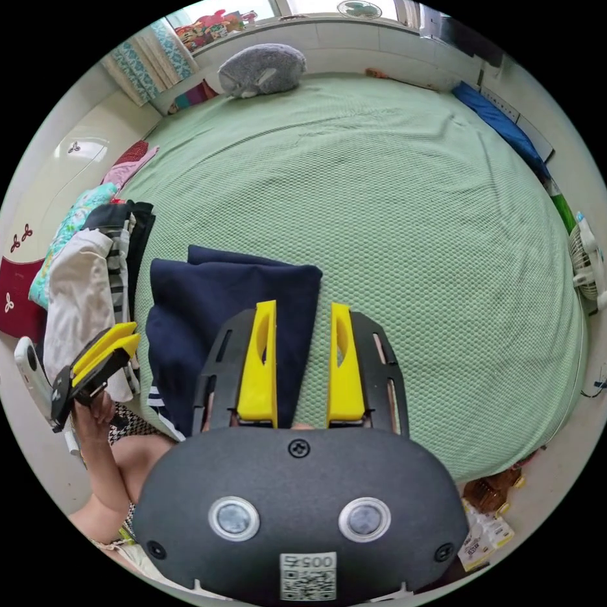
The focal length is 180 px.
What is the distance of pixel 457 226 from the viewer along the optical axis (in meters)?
0.196

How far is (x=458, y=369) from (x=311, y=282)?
21.6cm

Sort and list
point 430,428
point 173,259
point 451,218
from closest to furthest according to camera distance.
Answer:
1. point 430,428
2. point 451,218
3. point 173,259

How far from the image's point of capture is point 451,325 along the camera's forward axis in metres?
0.174

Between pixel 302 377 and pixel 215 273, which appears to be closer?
pixel 302 377

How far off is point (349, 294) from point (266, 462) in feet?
0.620

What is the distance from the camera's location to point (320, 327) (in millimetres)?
206

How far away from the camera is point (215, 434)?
0.147 feet

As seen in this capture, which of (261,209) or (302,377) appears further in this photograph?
(261,209)

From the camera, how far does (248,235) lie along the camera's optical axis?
0.843 feet

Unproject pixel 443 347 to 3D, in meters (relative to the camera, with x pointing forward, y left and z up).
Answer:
(0.172, -0.167, -0.050)

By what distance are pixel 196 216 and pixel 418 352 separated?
1.375 feet

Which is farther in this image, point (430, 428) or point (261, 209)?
point (261, 209)

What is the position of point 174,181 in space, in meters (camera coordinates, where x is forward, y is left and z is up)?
(0.348, 0.347, 0.332)

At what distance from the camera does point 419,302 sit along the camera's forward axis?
18.8 centimetres

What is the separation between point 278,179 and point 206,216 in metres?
0.145

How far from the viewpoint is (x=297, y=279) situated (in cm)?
21.8

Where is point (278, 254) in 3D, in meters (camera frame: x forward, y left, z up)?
(0.237, 0.034, 0.066)

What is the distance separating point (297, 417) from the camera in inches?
7.46

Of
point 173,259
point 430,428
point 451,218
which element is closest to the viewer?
point 430,428

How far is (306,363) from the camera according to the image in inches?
7.93

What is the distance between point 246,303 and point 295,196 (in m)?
0.183

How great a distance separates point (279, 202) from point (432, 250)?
0.235 metres
